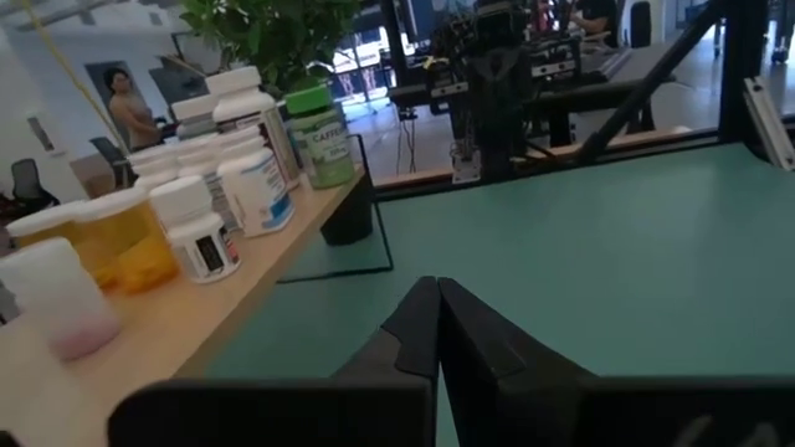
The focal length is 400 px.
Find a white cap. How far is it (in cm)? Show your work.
Position in the image: (239, 80)
Opposite edges: (207, 87), (259, 74)
Size in pixels = sqrt((259 - 207)**2 + (87 - 74)**2) = 54 px
True size ~ 5.0 cm
Depth = focal length * true size / size in pixels = 400 * 5.0 / 54 = 37.0 cm
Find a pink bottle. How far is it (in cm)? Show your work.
Position in the image: (62, 302)
Opposite edges: (26, 247), (92, 352)
Size in pixels = sqrt((92 - 26)**2 + (352 - 247)**2) = 124 px
True size ~ 6.4 cm
Depth = focal length * true size / size in pixels = 400 * 6.4 / 124 = 20.6 cm
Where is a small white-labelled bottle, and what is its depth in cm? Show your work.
Position in the image: (252, 180)
Opposite edges: (238, 144), (271, 231)
Size in pixels = sqrt((271 - 238)**2 + (231 - 144)**2) = 93 px
True size ~ 7.1 cm
Depth = focal length * true size / size in pixels = 400 * 7.1 / 93 = 30.5 cm
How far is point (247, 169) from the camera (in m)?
0.30
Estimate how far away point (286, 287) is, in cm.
55.2
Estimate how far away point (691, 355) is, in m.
0.30
